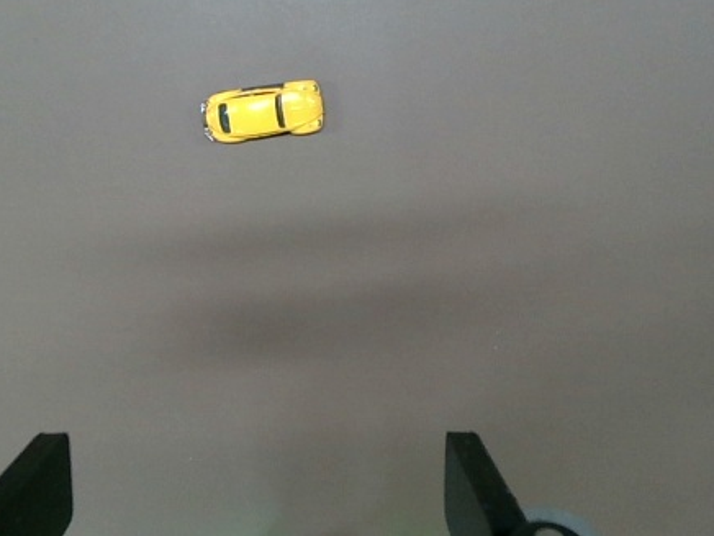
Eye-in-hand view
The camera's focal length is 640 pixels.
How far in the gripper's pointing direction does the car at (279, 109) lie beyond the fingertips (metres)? ~0.401 m.
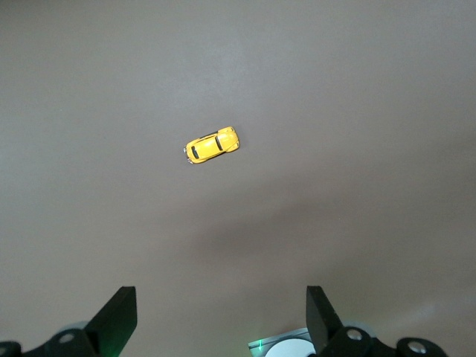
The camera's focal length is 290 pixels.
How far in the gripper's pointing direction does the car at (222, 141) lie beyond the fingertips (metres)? ~0.402 m.
